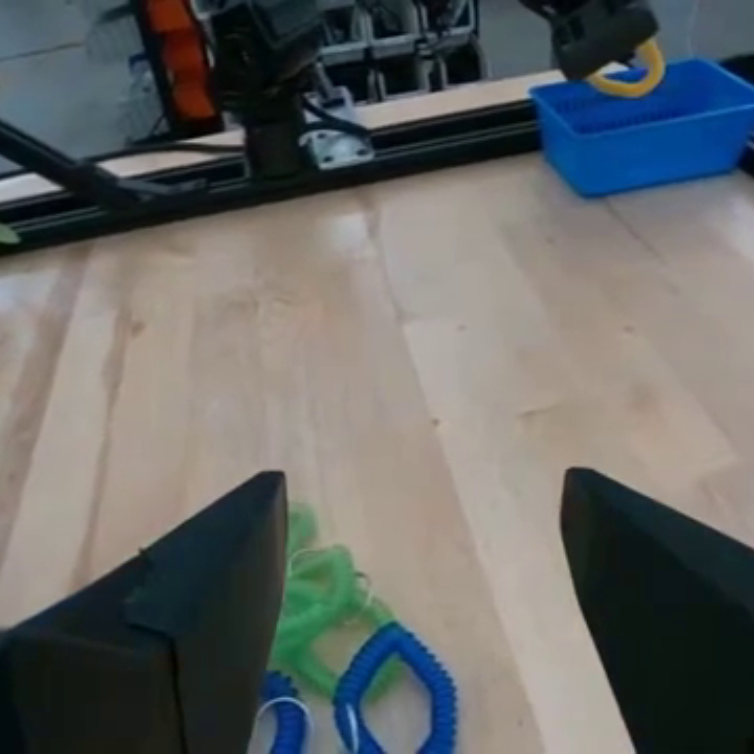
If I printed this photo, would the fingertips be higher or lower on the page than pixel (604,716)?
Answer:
In the photo, the fingertips appear higher than pixel (604,716).
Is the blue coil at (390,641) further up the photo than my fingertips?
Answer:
No.
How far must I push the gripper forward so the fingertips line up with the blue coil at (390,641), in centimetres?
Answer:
Estimated 12 centimetres.
